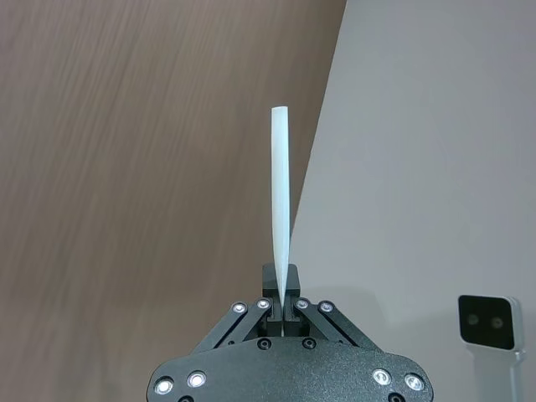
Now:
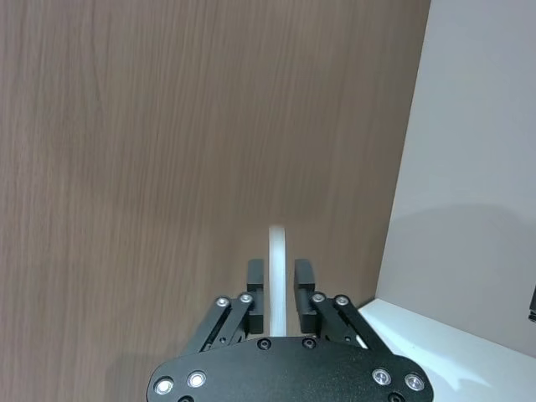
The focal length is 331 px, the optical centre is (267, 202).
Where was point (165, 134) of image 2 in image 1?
[19, 198]
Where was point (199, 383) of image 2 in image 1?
on the gripper
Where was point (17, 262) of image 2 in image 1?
out of view
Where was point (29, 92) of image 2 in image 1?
out of view
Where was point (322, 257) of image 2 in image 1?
[183, 329]
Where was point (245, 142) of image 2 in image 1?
[112, 213]
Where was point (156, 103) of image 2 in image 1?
[15, 168]
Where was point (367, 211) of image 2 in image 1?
[237, 286]
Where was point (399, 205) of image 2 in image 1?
hidden
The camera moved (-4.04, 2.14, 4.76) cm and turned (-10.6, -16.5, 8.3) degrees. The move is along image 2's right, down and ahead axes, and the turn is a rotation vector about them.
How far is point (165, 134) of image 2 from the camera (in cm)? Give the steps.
In image 1: (19, 198)
Lens distortion: small
Without the rotation = (19, 198) rotated by (10.6, 16.5, -8.3) degrees = (140, 166)
Disparity in y = 166 - 134 = 32 px
Pixels from centre = 166 - 202 = -36 px
Depth = (focal length * move down - pixels from centre * move ahead) / disparity = (331 * 2.14 - (-36) * 4.76) / 32 = (708.34 - (-171.36)) / 32 = 879.7 / 32 = 27.5 cm
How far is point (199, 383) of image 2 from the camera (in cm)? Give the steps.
In image 1: it moves with the camera, so can't triangulate
Depth: about 11.2 cm
